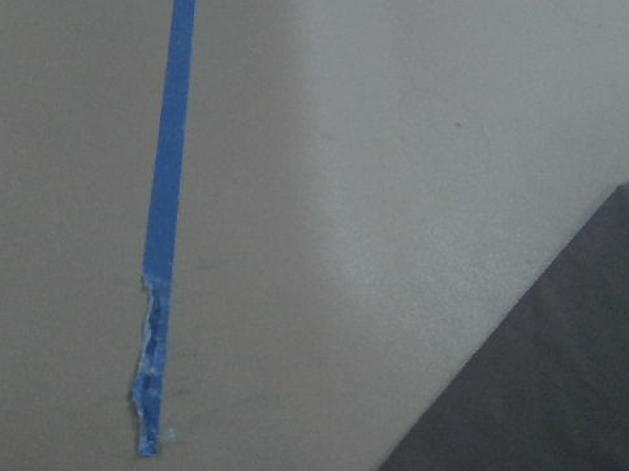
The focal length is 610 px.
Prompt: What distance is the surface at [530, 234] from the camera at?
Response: 9.4 inches, roughly.

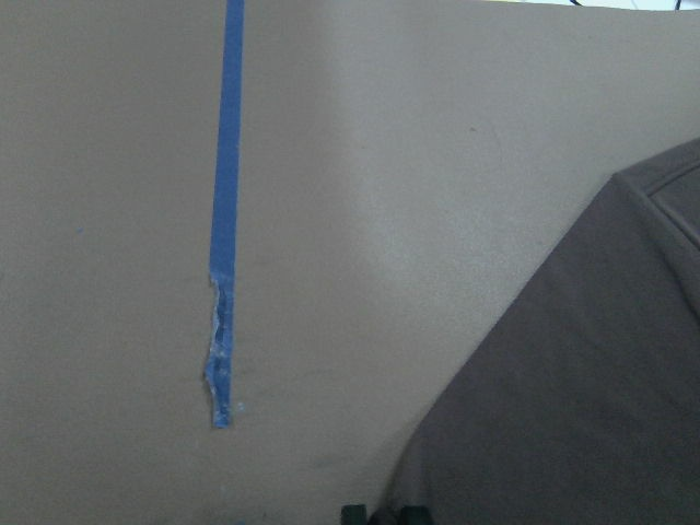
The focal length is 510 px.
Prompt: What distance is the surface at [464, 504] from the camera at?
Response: 6.5 inches, roughly.

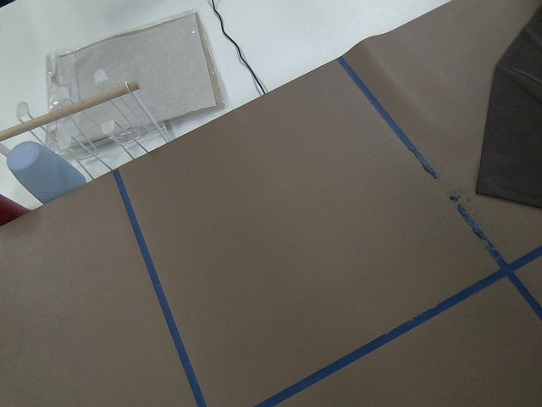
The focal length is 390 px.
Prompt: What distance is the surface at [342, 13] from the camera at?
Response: 32.2 inches, roughly.

